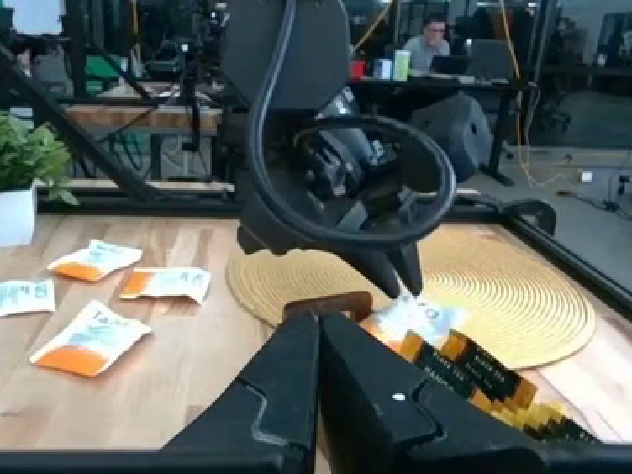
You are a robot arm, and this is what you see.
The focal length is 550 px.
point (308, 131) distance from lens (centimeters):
29.9
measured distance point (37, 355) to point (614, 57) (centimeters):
467.2
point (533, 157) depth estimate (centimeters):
440.8
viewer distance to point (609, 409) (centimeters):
38.8
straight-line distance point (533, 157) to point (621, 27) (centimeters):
106.0
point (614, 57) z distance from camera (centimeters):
416.1
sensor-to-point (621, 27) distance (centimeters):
411.4
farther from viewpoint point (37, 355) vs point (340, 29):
point (37, 355)
